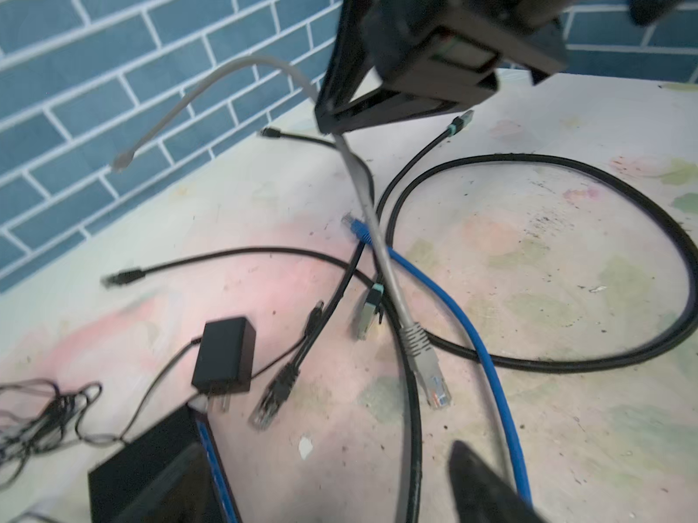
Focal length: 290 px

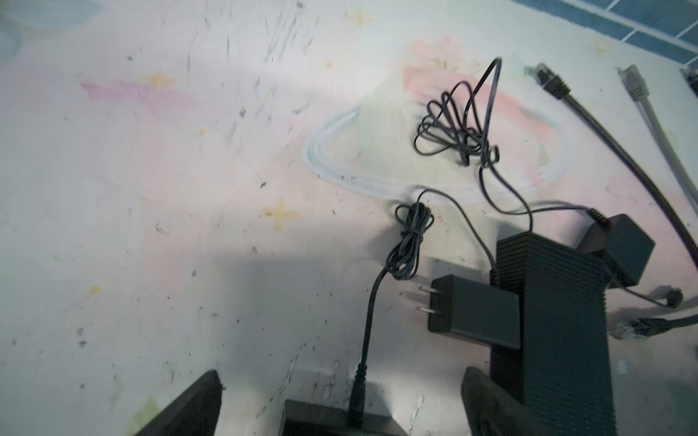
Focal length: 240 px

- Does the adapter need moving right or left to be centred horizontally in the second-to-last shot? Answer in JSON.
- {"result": "right"}
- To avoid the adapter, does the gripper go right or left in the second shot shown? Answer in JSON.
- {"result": "left"}
